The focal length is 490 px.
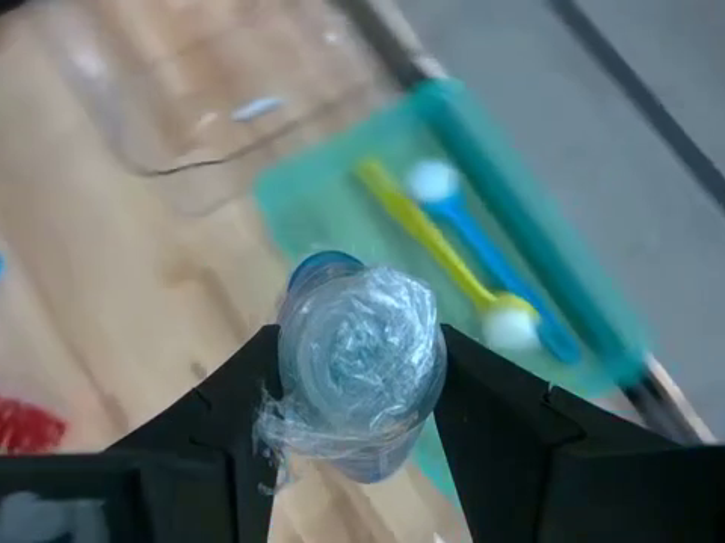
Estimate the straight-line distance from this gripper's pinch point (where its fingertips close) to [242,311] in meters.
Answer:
0.285

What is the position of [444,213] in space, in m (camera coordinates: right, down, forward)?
(0.065, -0.047, 0.400)

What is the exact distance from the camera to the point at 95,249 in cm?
37.0

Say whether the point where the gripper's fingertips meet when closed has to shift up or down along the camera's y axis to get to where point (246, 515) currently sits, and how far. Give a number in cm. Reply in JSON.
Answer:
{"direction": "down", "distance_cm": 1.7}

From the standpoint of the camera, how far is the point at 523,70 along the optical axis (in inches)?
59.78

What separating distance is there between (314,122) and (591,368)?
30.6 cm

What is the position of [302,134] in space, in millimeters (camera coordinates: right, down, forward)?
(-53, -119, 422)

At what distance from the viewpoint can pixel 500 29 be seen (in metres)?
1.547

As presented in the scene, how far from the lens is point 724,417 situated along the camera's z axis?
4.386ft

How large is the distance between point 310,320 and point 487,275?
1.095 ft

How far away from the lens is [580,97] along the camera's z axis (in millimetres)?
1525

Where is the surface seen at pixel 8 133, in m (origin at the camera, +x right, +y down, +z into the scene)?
(-0.294, -0.115, 0.379)

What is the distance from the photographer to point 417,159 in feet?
1.395

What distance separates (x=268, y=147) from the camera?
16.31 inches

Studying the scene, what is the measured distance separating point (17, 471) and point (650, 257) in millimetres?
1612

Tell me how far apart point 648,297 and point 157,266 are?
1379 mm

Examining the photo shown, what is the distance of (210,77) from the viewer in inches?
16.59

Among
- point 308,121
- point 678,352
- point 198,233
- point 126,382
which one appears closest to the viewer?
point 126,382

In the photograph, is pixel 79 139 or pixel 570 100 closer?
pixel 79 139

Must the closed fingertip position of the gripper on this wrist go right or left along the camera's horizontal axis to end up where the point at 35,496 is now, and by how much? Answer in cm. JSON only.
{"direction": "left", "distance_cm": 2.3}

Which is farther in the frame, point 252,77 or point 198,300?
point 252,77

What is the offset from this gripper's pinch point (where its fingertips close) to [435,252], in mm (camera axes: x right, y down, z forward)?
(56, -33, 286)

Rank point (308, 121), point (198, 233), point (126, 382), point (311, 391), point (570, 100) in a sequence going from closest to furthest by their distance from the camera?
point (311, 391) < point (126, 382) < point (198, 233) < point (308, 121) < point (570, 100)

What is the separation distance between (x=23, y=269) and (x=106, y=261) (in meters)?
0.063

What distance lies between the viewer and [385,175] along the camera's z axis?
410mm

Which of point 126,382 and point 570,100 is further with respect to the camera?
point 570,100

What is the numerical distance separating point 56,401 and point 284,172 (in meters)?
0.237
